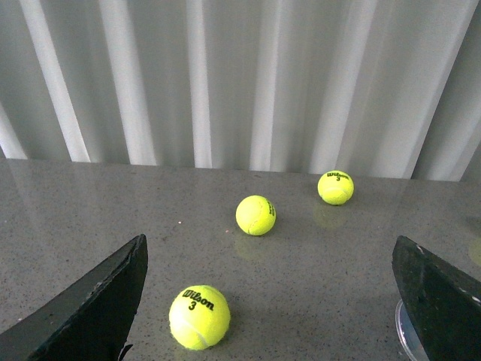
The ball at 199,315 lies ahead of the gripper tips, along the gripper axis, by 5 inches.
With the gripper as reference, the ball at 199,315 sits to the left.
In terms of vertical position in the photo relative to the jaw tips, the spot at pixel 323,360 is further down.
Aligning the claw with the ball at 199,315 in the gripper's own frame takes 2 inches to the left and 8 inches down.
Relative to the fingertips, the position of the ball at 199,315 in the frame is lower.
